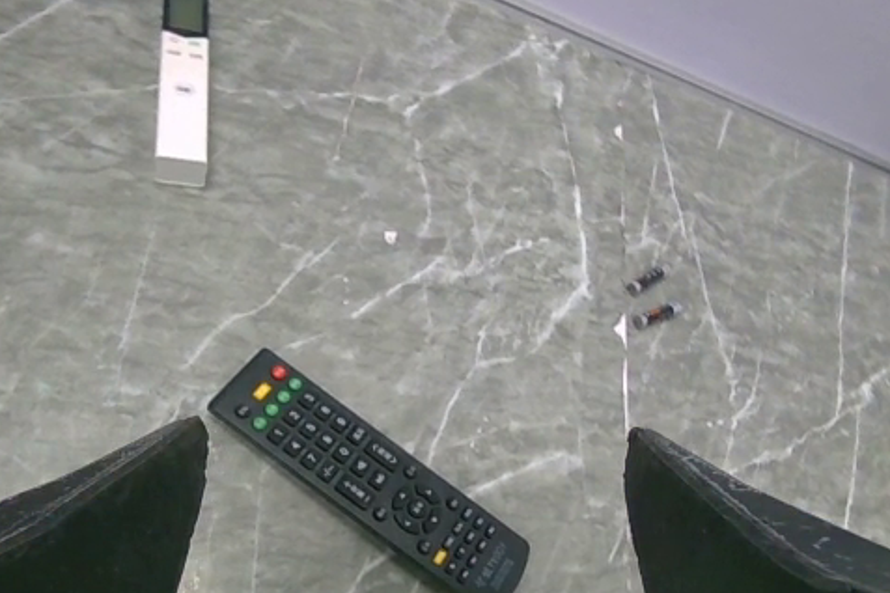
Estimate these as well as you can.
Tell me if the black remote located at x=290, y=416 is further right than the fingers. no
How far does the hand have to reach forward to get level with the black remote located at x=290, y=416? It's 139 millimetres.
